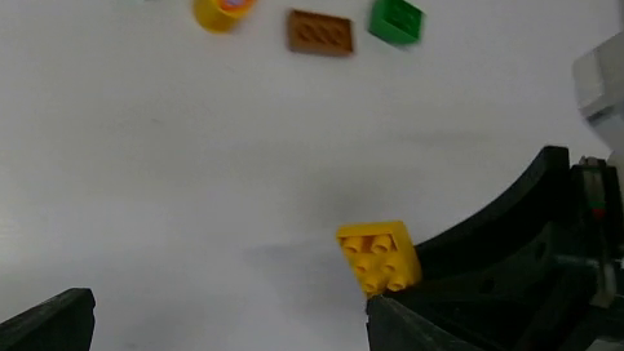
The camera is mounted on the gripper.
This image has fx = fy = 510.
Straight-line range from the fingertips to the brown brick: 13.9 in.
